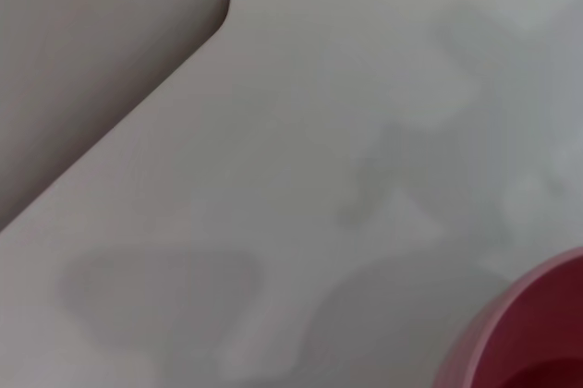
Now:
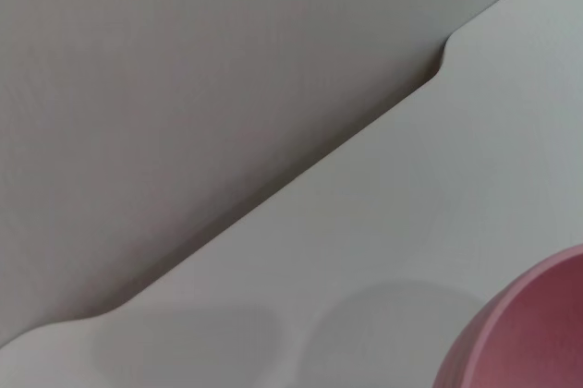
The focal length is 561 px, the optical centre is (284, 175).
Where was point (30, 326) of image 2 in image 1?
out of view
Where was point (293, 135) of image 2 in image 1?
[42, 128]
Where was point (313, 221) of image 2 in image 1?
[72, 232]
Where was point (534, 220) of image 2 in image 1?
[323, 187]
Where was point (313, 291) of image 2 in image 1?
[71, 322]
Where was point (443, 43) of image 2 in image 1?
out of view
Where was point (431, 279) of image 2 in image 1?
[209, 279]
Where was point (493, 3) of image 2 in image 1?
out of view
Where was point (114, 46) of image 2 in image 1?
out of view
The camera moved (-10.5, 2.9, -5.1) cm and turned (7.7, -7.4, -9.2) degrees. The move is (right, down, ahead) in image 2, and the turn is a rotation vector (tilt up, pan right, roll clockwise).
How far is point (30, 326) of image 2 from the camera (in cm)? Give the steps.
Match in image 1: out of view, so can't triangulate
Depth ~ 34.0 cm
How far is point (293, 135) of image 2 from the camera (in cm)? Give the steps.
Match in image 1: (42, 128)
Lens distortion: small
Corrected for the turn = (42, 128) rotated by (-7.7, 7.4, 9.2) degrees = (129, 173)
Parallax in x = 129 - 293 = -164 px
Pixels from centre = 129 - 284 = -155 px
Depth = (focal length * move right - pixels from centre * move ahead) / parallax = (561 * (-10.5) - (-155) * (-5.1)) / (-164) = (-5890.5 - 790.5) / (-164) = -6681 / (-164) = 40.7 cm
